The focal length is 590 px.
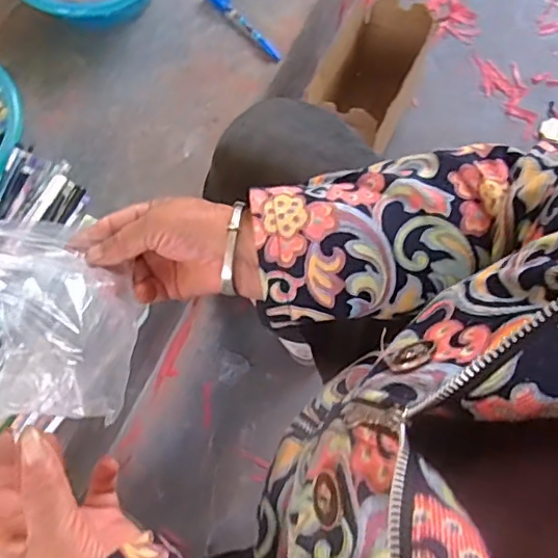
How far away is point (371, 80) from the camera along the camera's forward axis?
1.019 meters

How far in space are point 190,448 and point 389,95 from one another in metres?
0.681

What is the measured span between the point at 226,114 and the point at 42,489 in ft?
1.910

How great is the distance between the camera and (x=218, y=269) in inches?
16.18

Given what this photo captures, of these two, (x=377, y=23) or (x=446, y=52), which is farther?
(x=446, y=52)

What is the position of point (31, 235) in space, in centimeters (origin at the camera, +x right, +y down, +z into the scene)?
(-16.4, -2.9, 39.2)

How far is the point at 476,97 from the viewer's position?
3.383 ft

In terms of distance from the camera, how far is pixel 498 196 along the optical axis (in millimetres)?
377

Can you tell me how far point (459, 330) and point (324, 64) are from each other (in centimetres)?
67.5

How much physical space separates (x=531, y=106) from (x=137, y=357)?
2.602ft

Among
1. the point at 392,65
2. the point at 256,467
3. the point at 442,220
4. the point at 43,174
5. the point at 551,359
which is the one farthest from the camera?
the point at 392,65

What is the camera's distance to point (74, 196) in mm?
666

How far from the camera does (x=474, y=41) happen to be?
1.067 meters

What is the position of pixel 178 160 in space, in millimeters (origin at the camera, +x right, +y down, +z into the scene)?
(-134, -158, 784)

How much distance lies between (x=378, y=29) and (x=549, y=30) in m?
0.393

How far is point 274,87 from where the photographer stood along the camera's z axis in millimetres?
819

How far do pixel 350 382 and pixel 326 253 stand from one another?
0.292 feet

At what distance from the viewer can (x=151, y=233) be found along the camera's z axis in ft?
1.331

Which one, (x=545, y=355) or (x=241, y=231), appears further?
(x=241, y=231)

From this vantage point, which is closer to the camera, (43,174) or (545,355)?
(545,355)

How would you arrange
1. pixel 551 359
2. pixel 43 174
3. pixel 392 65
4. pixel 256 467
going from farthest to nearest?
pixel 392 65 → pixel 256 467 → pixel 43 174 → pixel 551 359

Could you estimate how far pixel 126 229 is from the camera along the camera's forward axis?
412 millimetres

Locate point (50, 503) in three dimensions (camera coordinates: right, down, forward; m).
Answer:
(-0.124, 0.122, 0.321)
